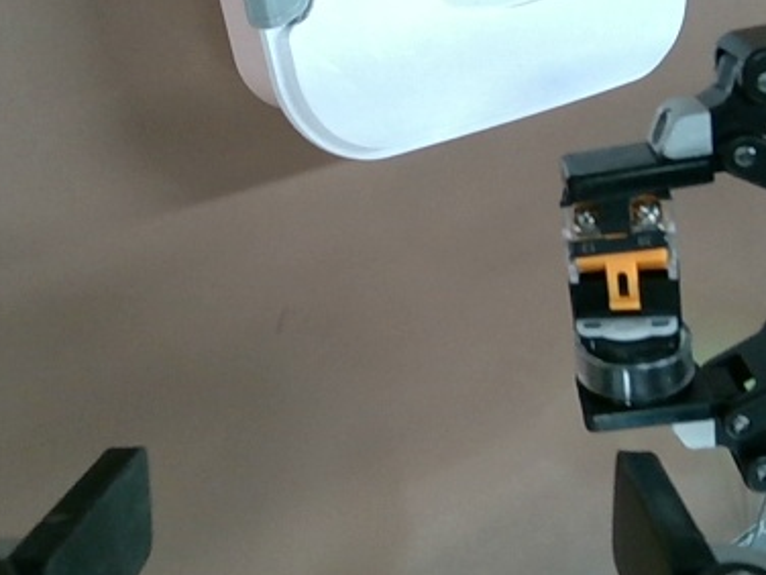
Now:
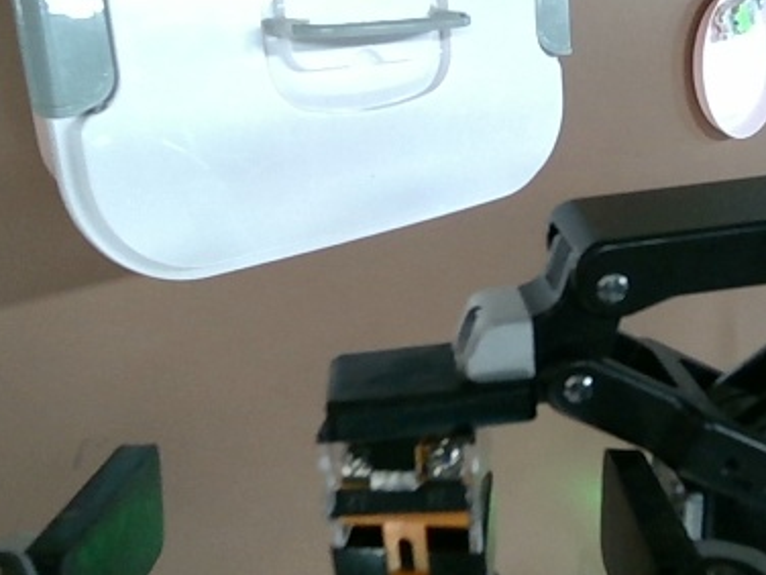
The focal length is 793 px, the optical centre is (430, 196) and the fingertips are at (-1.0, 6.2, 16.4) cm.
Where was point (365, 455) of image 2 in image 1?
[592, 215]
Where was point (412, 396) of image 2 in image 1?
[626, 169]
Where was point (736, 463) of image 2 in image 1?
out of view
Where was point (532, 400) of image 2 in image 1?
[711, 169]
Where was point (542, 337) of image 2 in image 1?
[717, 123]
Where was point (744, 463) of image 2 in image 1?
out of view
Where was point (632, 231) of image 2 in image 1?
out of view
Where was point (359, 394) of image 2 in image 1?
[589, 171]
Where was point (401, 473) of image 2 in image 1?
[618, 225]
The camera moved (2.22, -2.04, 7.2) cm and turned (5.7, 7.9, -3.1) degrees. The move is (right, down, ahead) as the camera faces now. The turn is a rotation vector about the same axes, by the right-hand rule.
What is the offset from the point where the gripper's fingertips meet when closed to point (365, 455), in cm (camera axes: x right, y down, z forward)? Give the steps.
In image 1: (592, 215)
Lens distortion: small
Corrected for the turn = (592, 215) rotated by (-5.7, -7.9, 3.1) degrees = (478, 299)
Disparity in y = 299 − 455 = -156 px
Pixels from centre = 299 − 196 = 103 px
Depth = (focal length × move down − pixels from centre × move ahead) ÷ disparity = (793 × (-2.04) − 103 × 7.2) ÷ (-156) = (-1617.72 − 741.6) ÷ (-156) = -2359.32 ÷ (-156) = 15.1 cm
Right of the camera = (x − centre x) × depth ÷ focal length = (365 − 430) × 15.1 ÷ 793 = -1.2 cm
Down from the camera = (y − centre y) × depth ÷ focal length = (455 − 196) × 15.1 ÷ 793 = 4.9 cm
Offset = (right, down, depth) − fingertips = (-1.2, 4.9, 15.1) − (-1.0, 6.2, 16.4) = (-0.2, -1.3, -1.3) cm
Is that point where the fingertips would close? maybe
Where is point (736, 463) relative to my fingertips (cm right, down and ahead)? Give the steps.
In image 1: out of view, so can't triangulate
Estimated depth ≈ 16.2 cm
Right of the camera = (x − centre x) × depth ÷ focal length = (736 − 430) × 16.2 ÷ 793 = 6.3 cm
Down from the camera = (y − centre y) × depth ÷ focal length = (463 − 196) × 16.2 ÷ 793 = 5.5 cm
Offset = (right, down, depth) − fingertips = (6.3, 5.5, 16.2) − (-1.0, 6.2, 16.4) = (7.3, -0.7, -0.2) cm
Is that point where the fingertips would close? no
